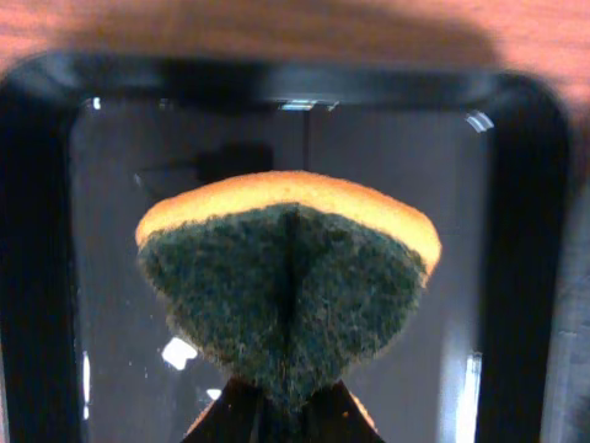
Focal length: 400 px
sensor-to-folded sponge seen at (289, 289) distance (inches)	3.2
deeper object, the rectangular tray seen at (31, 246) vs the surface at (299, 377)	rectangular tray seen at (31, 246)
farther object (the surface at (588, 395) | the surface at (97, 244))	surface at (588, 395)
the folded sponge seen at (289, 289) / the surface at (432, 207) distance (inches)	4.3
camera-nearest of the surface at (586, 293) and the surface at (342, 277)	surface at (342, 277)
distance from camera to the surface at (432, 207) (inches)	6.7
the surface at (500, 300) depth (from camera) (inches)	6.6
